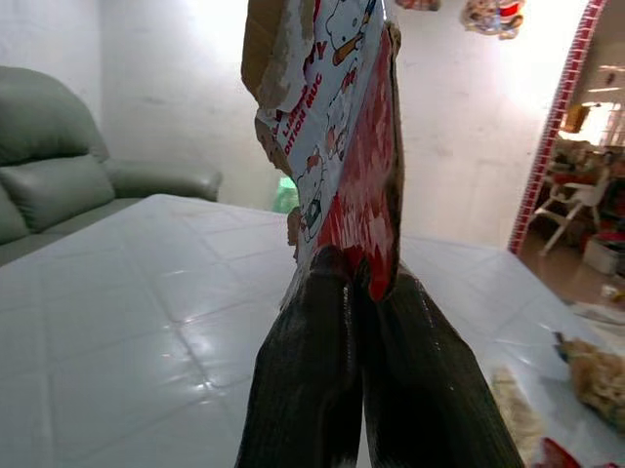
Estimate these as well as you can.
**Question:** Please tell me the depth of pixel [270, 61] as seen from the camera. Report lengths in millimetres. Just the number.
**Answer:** 177

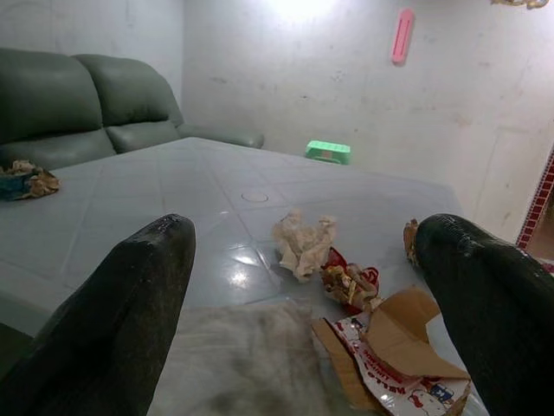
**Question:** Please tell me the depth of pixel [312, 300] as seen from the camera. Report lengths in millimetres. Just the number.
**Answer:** 359

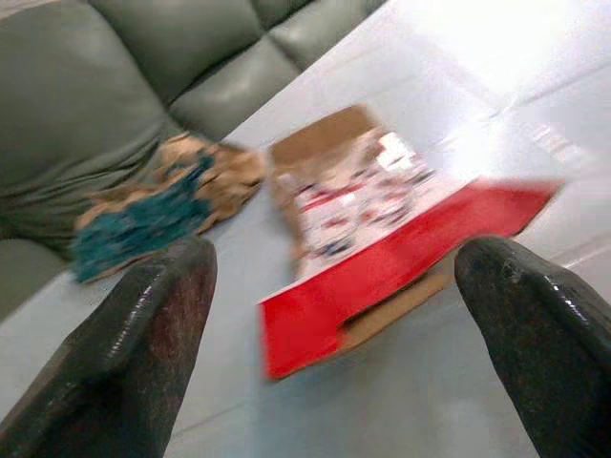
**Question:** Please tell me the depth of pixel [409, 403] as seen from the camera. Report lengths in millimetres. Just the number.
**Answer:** 126

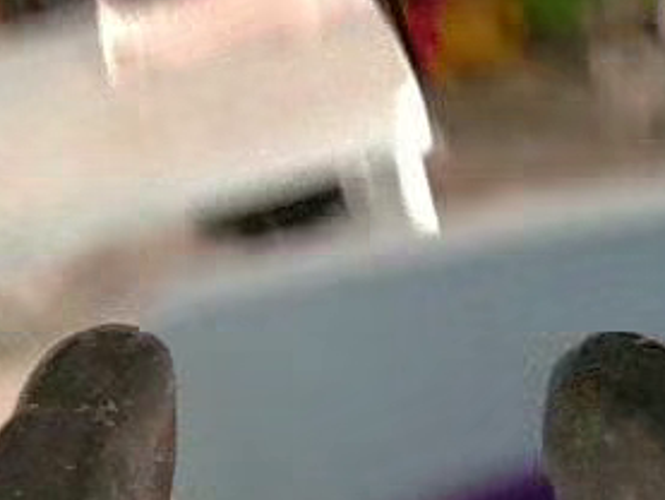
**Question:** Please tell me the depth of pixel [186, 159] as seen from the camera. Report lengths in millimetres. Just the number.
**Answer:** 838

